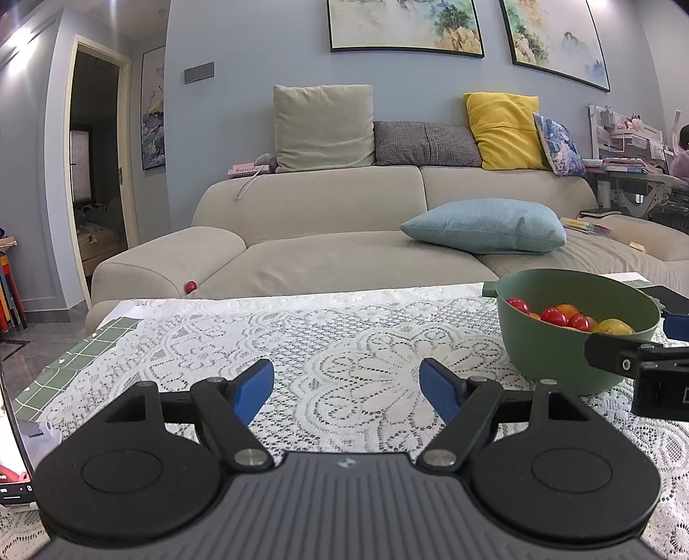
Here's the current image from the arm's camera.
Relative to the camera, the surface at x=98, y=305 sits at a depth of 0.65 metres.
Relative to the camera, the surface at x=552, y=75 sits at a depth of 1.25 metres.
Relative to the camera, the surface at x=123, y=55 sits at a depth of 1.79 metres.
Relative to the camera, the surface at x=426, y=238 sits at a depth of 0.85 metres.
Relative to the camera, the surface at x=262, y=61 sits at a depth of 1.26 metres.
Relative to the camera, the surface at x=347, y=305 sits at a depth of 0.52 metres.
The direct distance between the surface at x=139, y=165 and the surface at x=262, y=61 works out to 1.78 metres.
